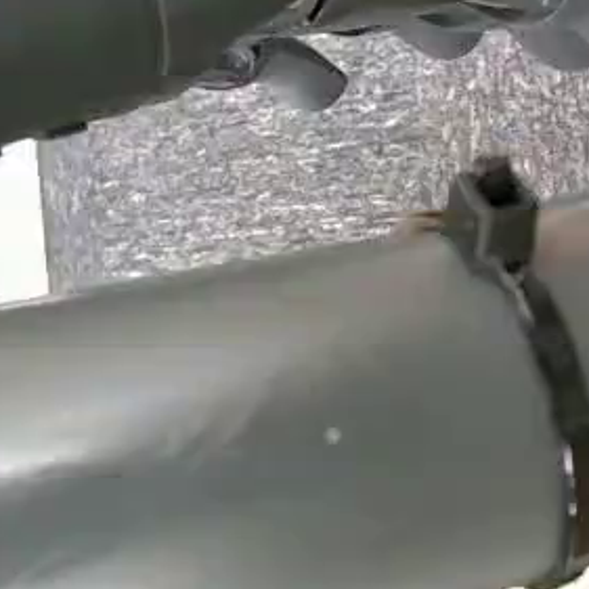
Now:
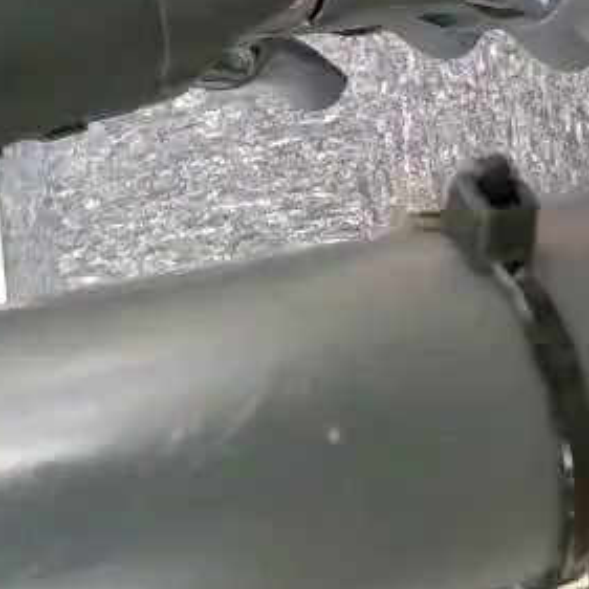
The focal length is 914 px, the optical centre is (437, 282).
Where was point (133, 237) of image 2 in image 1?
[179, 234]
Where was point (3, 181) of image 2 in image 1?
[45, 166]
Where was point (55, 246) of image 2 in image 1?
[99, 238]
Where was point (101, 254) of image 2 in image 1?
[146, 249]
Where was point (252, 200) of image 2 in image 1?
[306, 203]
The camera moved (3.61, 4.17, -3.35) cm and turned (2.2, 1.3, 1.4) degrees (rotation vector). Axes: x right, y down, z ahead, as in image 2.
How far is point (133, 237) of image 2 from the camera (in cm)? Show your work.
Same point in image 1: (179, 234)
Lens distortion: small
Corrected for the turn = (179, 234) rotated by (-2.2, -1.3, -1.4) degrees = (156, 276)
Parallax in y = 276 - 237 = 39 px
Pixels from centre = 276 - 282 = -6 px
Depth = (focal length · move down - pixels from centre · move ahead) / parallax = (914 · 4.17 - (-6) · (-3.35)) / 39 = (3811.38 - 20.1) / 39 = 3791.28 / 39 = 97.2 cm
